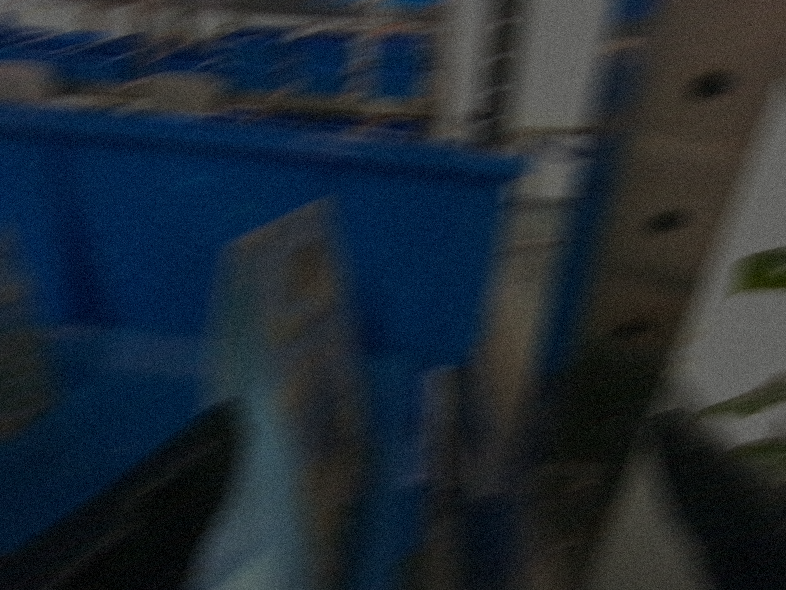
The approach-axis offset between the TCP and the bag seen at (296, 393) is 66 mm.
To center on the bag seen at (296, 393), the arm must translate left.
